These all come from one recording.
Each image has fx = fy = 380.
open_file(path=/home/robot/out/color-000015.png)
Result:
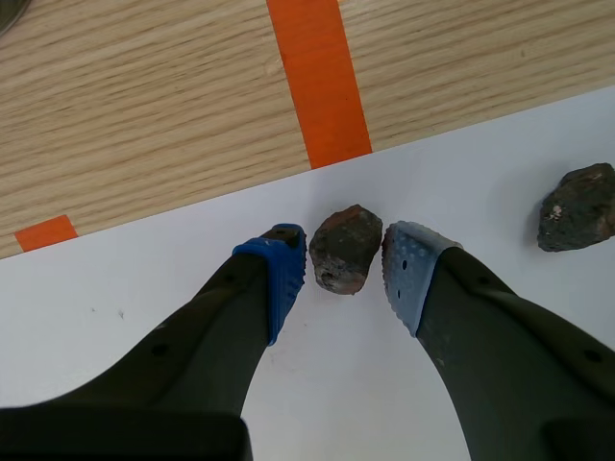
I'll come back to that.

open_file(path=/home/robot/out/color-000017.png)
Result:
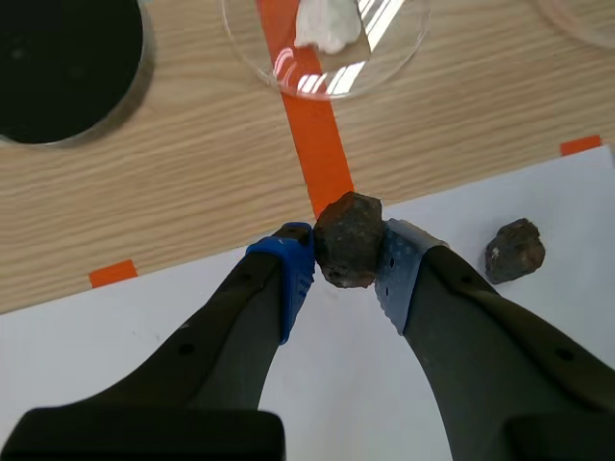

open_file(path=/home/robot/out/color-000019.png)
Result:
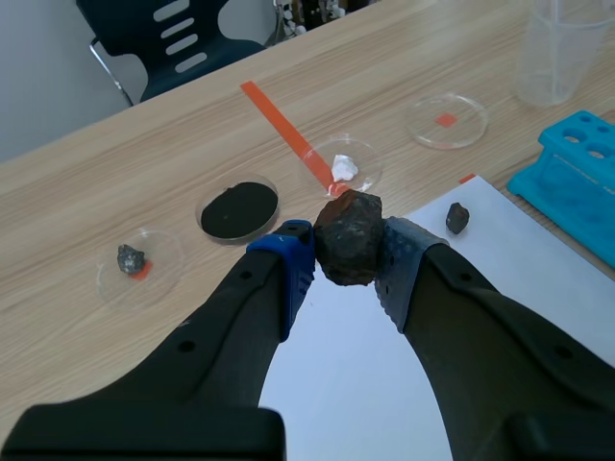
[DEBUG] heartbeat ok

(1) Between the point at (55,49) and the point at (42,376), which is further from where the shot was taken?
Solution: The point at (55,49).
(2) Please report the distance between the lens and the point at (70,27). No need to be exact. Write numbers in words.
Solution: Ninety-six centimetres.
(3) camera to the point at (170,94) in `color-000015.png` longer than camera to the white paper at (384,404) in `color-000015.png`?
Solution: No.
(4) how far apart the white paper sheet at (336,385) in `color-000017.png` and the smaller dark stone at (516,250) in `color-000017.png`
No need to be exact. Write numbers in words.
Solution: Nine centimetres.
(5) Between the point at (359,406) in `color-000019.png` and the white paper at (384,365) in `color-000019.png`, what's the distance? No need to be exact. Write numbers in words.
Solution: Four centimetres.
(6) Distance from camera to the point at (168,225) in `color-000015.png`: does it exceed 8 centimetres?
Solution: Yes.
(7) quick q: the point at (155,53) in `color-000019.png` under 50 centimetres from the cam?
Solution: No.
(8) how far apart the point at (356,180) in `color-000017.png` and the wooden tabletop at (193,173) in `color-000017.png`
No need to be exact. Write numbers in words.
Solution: Seven centimetres.
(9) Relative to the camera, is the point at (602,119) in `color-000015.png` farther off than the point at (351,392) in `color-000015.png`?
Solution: No.
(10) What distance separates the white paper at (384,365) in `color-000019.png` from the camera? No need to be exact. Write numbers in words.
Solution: Twenty-nine centimetres.
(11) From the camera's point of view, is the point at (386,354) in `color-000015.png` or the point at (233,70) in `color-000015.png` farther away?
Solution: The point at (386,354) in `color-000015.png`.
